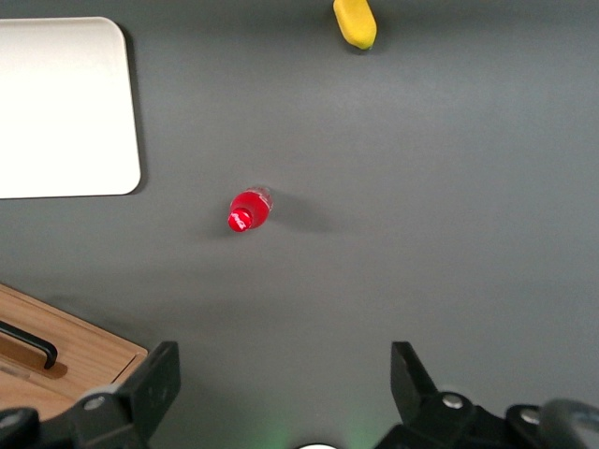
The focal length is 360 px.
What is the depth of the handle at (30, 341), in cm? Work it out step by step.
True span ≈ 8.6 cm
Endpoints: (8, 324), (55, 361)
Span in pixels = √((55 - 8)² + (361 - 324)²) = 60 px
Distance = focal length · true span / span in pixels = 360 · 8.6 / 60 = 51.6 cm
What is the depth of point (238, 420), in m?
0.697
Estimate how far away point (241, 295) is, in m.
0.645
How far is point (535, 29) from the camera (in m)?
0.568
